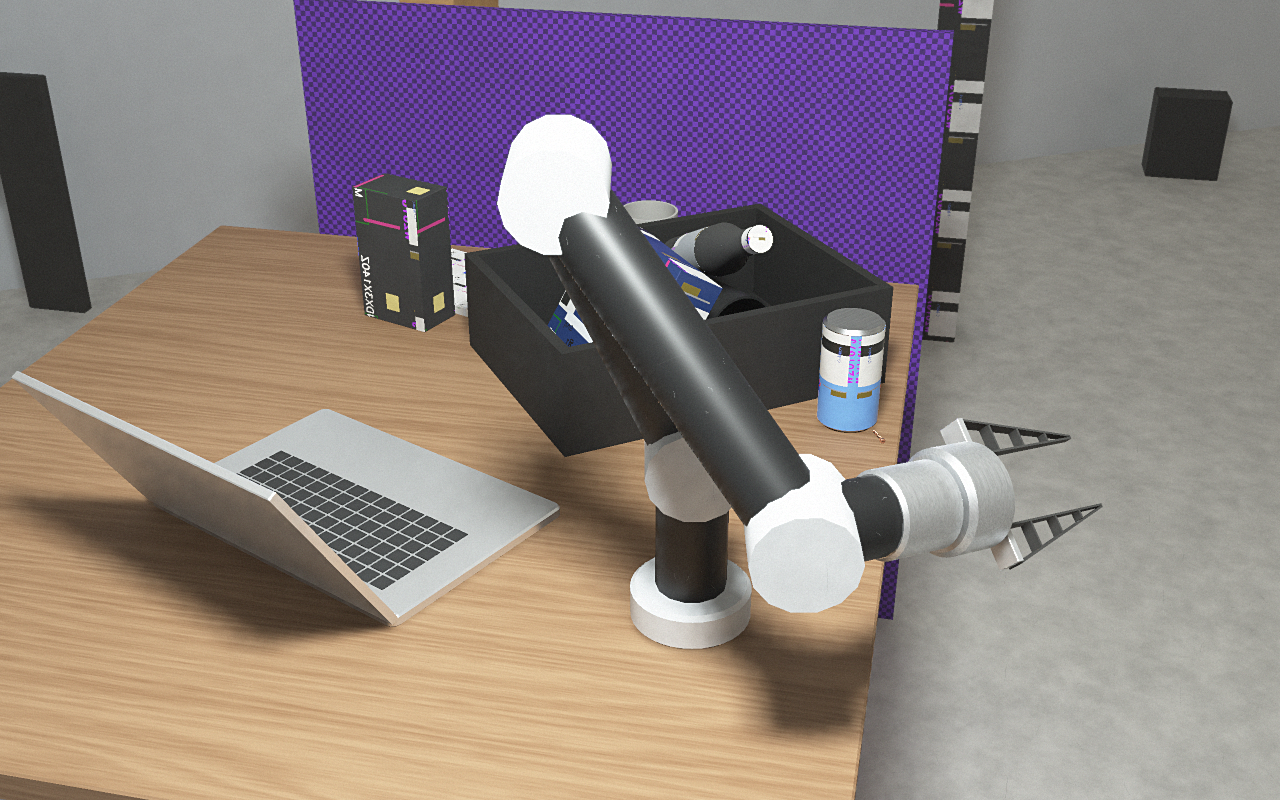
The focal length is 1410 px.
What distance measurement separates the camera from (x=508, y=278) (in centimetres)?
168.7

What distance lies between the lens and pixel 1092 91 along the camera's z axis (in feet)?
15.905

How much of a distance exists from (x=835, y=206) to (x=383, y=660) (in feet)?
4.165

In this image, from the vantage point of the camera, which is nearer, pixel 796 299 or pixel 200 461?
pixel 200 461

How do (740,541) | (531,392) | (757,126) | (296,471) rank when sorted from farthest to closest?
(757,126)
(531,392)
(296,471)
(740,541)

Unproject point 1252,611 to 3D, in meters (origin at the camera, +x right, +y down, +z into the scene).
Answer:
(1.115, 0.385, 2.569)

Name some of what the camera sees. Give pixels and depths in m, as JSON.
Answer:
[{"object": "box", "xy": [404, 251], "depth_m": 1.712}, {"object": "laptop", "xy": [339, 489], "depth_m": 1.399}]

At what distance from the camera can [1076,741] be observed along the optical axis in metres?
2.261

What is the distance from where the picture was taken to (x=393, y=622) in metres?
1.212

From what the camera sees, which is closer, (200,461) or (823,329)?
(200,461)

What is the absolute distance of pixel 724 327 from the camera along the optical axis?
4.909 ft

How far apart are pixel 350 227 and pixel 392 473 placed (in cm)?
109.1

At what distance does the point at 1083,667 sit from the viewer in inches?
95.53

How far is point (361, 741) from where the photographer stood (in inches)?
43.00

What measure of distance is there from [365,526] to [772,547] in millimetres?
512

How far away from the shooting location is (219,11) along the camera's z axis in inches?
147.33

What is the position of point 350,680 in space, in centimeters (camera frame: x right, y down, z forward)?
(-23.7, 23.0, 115.7)

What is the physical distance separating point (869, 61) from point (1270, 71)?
3619 mm
